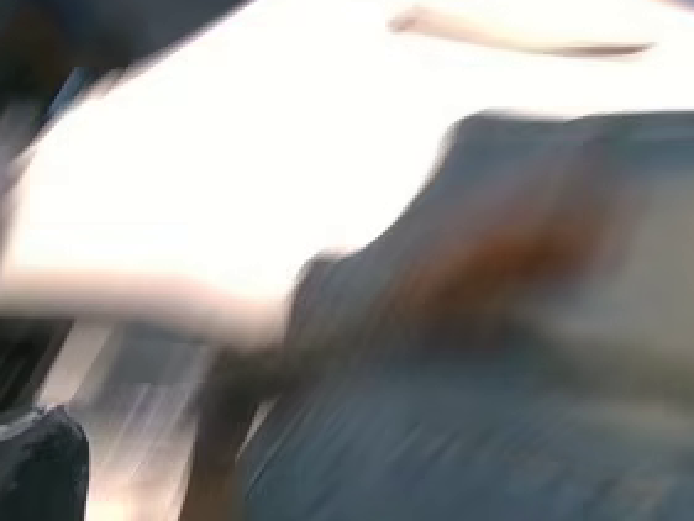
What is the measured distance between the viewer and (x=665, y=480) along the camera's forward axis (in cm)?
27.3

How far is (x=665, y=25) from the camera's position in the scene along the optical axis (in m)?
0.459

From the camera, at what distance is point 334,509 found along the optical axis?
0.315 m

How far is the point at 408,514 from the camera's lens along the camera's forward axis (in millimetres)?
302

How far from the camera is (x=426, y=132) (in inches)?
18.78

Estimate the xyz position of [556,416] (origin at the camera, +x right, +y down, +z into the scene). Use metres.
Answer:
(0.067, 0.050, 0.307)

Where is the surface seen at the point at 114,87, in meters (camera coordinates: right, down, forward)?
(-0.164, -0.120, 0.692)

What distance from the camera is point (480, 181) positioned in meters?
0.414

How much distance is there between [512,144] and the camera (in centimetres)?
42.7

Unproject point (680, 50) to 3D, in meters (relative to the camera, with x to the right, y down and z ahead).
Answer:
(0.148, -0.093, 0.439)

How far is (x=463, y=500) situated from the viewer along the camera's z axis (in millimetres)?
297

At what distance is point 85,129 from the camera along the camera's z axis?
64.8 centimetres
